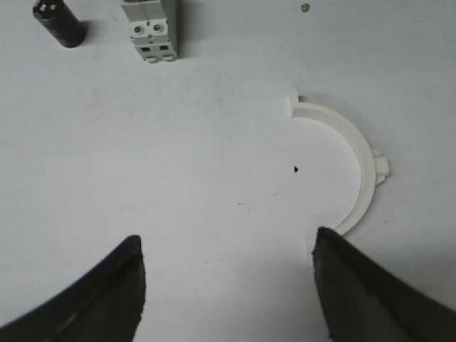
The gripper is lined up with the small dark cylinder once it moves sixteen centimetres left and eight centimetres up.
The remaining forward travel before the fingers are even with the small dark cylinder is twenty-five centimetres.
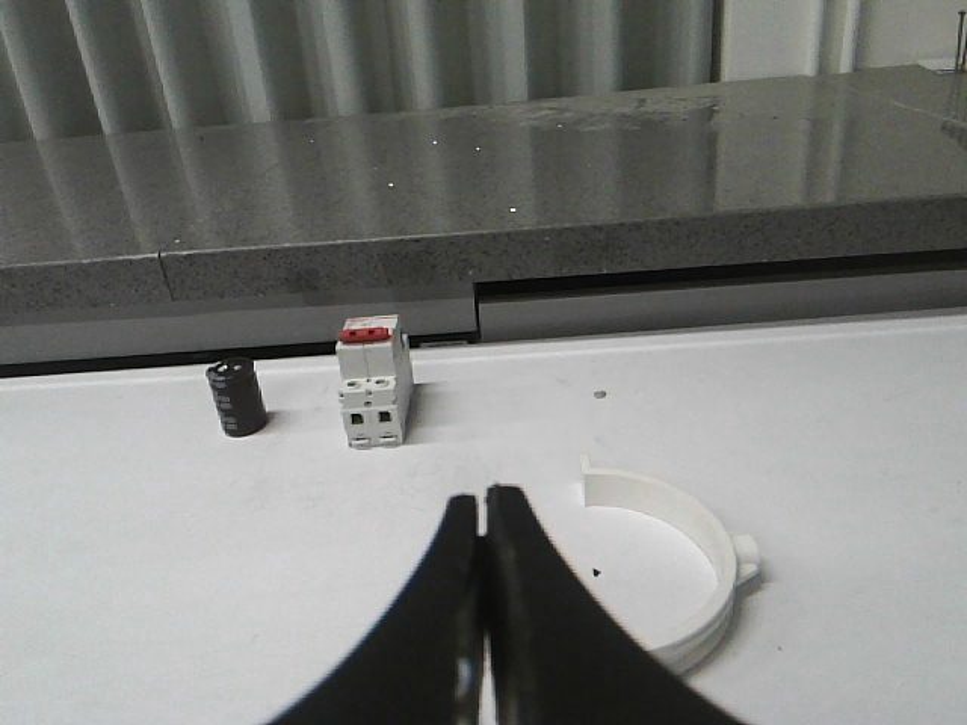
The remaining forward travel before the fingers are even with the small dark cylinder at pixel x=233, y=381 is thirty-four centimetres.
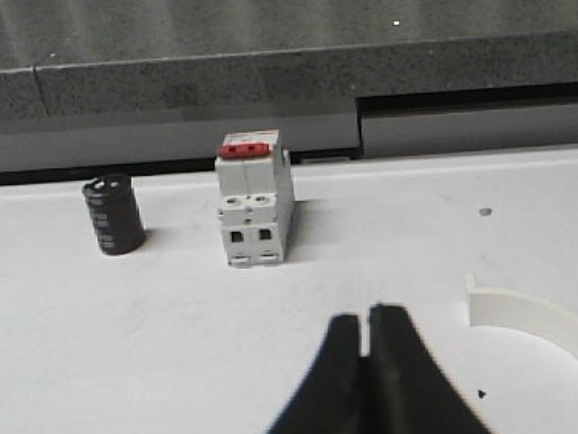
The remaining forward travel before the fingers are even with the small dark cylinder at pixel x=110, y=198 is thirty-four centimetres.
